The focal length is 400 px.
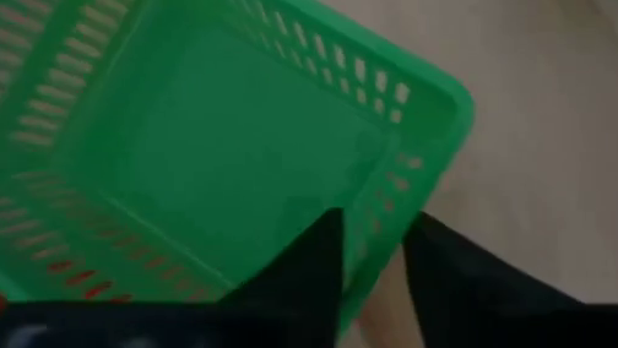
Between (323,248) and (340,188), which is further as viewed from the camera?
(340,188)

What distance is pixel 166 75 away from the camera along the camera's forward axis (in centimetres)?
17.1

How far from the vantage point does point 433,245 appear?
0.265ft

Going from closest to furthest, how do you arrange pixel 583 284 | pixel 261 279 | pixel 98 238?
1. pixel 261 279
2. pixel 583 284
3. pixel 98 238

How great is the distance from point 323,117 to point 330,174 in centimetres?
2.3

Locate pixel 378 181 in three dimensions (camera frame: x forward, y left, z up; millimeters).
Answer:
(147, -26, -3)

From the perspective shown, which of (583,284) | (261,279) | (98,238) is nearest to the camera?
(261,279)

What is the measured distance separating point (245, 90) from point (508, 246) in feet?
0.389

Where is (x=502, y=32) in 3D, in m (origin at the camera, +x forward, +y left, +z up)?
(0.144, -0.074, 0.054)

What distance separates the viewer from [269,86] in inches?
6.35

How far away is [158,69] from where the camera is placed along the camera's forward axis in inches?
6.77

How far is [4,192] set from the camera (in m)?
0.154

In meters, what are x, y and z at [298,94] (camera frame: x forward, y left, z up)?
(0.158, 0.004, 0.032)

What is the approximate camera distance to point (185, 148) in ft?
0.555

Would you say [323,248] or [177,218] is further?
[177,218]

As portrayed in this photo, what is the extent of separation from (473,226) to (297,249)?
3.60 inches

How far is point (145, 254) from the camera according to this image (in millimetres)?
160

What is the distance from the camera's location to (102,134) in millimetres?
178

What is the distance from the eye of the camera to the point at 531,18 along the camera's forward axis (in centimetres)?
14.1

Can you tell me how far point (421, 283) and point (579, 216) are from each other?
0.287 ft

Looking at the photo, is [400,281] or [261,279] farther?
[400,281]

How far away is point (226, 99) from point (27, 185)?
0.273ft

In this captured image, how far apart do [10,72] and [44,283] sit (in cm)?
7.8
